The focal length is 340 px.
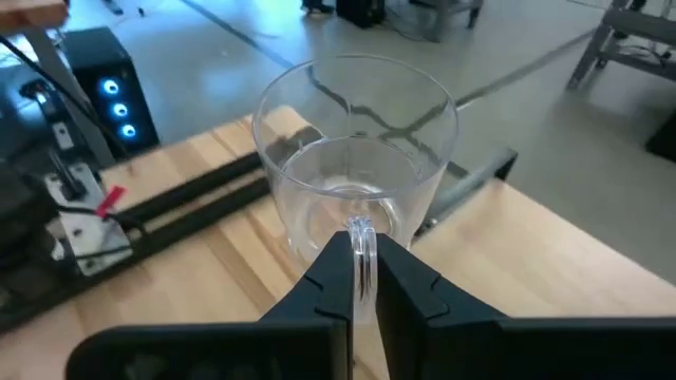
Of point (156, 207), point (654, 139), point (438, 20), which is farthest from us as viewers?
point (438, 20)

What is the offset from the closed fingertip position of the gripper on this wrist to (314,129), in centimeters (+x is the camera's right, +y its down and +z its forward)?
(-2.1, -4.8, 5.8)

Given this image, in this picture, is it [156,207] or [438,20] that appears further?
[438,20]

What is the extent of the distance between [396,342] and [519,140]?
7.482 feet

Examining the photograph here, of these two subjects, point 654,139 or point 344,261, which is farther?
point 654,139

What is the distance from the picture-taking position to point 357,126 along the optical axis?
173 millimetres

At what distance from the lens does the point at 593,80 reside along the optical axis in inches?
101.73

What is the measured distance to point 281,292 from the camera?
379 mm

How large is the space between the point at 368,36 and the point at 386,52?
343 mm

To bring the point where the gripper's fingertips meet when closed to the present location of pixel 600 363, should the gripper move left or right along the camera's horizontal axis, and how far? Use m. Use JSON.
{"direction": "right", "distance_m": 0.018}

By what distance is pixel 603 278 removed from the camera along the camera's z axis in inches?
9.23

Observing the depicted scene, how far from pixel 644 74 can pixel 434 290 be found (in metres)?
3.65

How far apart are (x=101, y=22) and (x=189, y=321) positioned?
3.88 m

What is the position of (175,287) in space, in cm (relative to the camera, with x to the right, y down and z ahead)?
(-17.7, 10.9, 37.8)

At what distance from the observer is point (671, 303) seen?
222mm

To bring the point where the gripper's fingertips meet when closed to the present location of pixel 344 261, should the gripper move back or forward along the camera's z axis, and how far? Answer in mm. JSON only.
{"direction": "back", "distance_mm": 26}

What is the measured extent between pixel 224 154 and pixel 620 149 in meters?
2.41

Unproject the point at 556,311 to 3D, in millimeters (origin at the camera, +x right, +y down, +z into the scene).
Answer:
(140, 78, 216)

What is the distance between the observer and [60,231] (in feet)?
1.29

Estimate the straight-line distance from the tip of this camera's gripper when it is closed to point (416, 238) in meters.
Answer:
0.15

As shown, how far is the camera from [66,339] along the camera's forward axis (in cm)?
33.3

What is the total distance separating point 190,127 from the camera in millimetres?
2045

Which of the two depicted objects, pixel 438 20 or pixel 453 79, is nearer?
pixel 453 79

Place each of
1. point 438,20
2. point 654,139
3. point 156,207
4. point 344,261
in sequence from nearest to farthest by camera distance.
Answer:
1. point 344,261
2. point 156,207
3. point 654,139
4. point 438,20

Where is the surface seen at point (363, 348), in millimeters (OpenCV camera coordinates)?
(16, 92, 198)

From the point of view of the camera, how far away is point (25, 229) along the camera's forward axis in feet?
1.00

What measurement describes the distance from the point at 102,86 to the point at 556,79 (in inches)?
116.64
